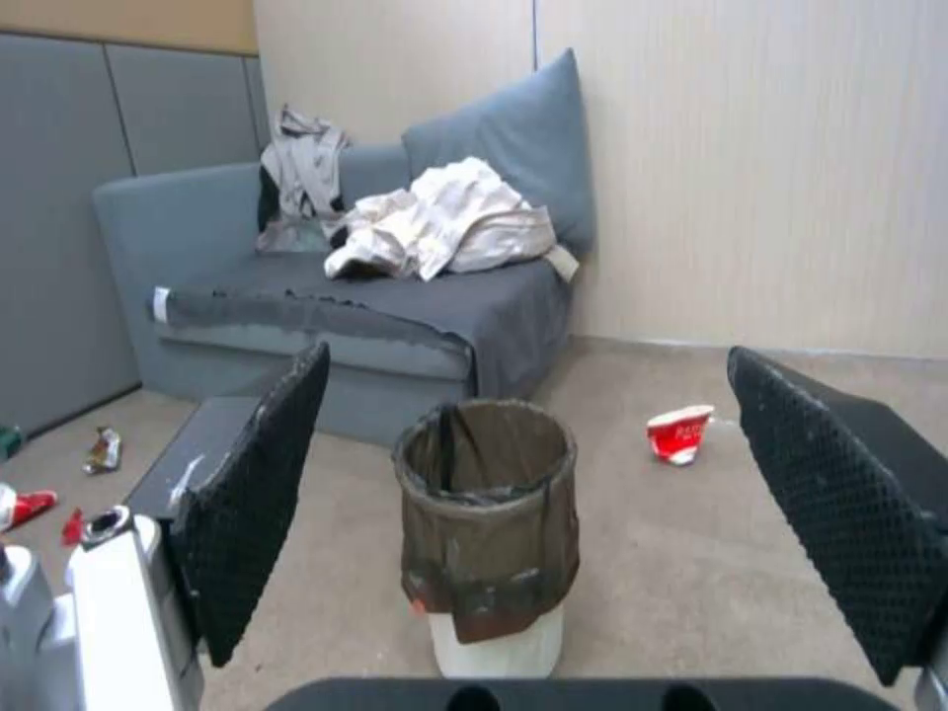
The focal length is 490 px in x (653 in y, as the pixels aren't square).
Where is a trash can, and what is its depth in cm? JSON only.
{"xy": [489, 534], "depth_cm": 55.1}
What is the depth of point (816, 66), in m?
1.26
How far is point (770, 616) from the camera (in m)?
0.72
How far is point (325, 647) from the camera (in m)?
0.76
